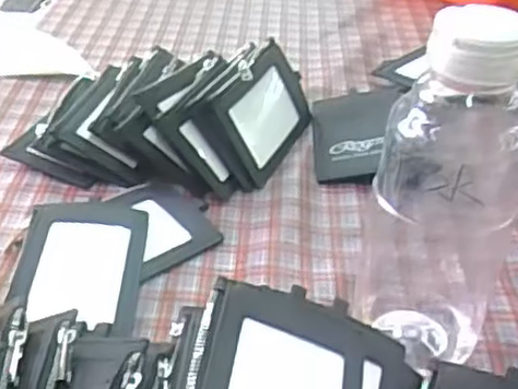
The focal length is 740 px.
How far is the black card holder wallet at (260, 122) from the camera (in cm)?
55.2
